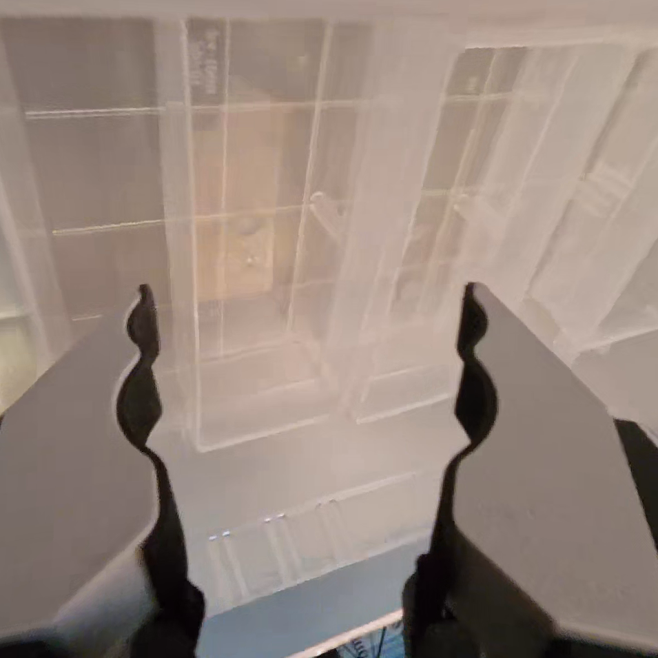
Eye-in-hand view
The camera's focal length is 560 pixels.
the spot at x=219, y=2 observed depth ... 122 millimeters.
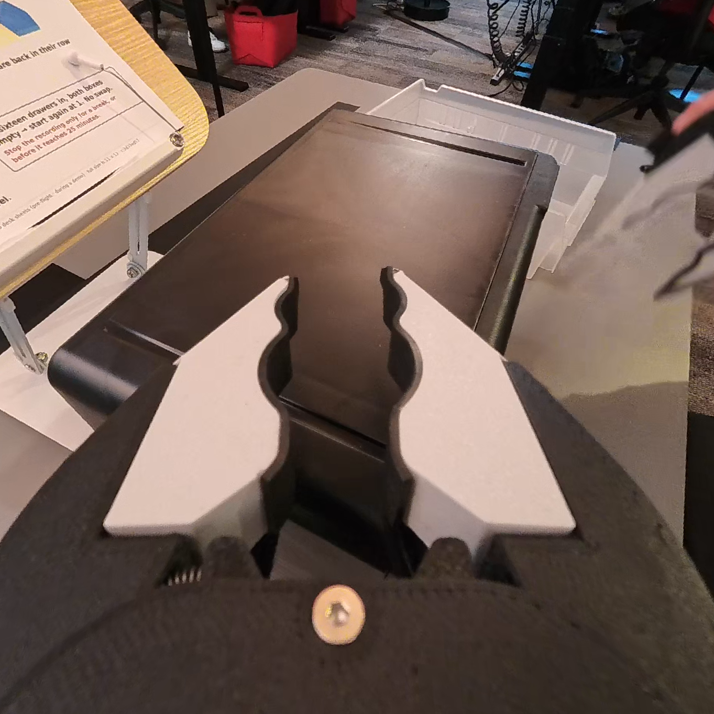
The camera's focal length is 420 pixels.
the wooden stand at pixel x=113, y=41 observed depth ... 320 millimeters.
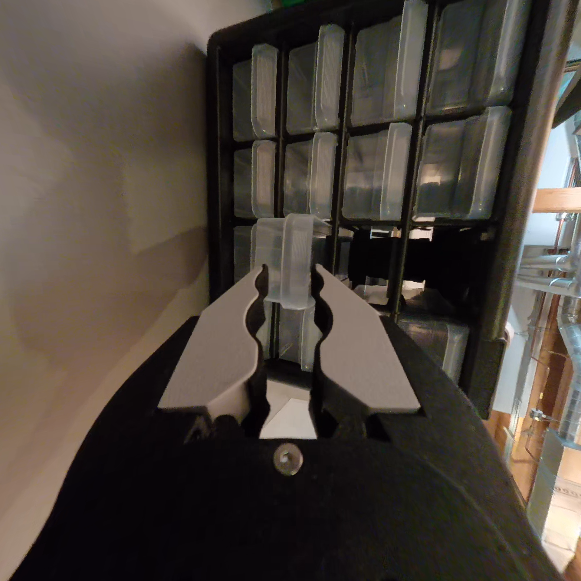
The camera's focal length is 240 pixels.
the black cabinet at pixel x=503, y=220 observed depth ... 131 millimeters.
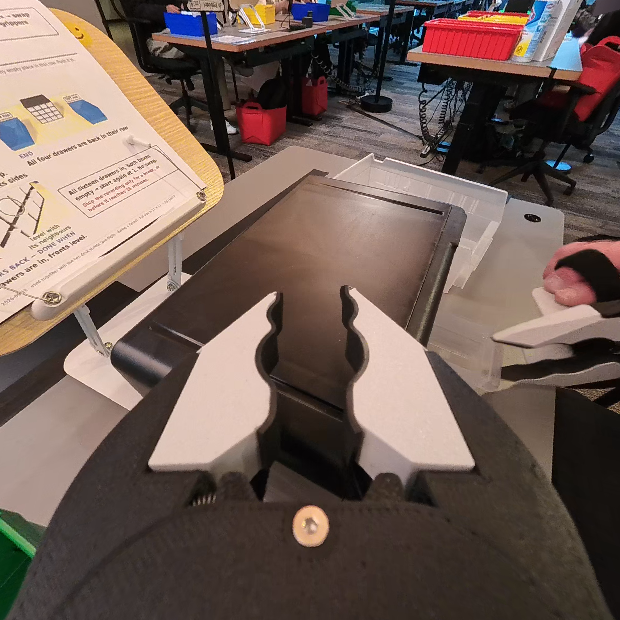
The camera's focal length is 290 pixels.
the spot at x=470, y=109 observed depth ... 1563 millimeters.
